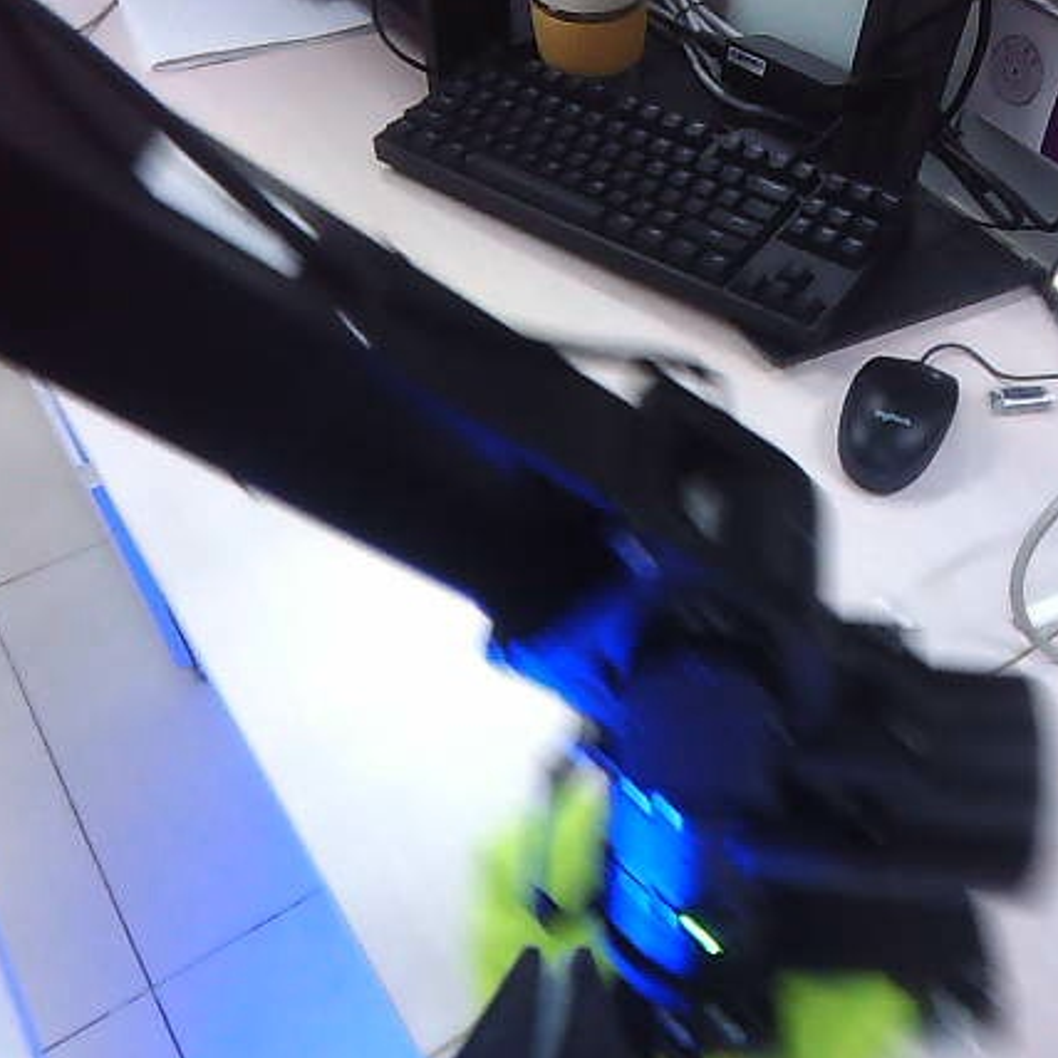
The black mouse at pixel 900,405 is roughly 6.0 centimetres across.
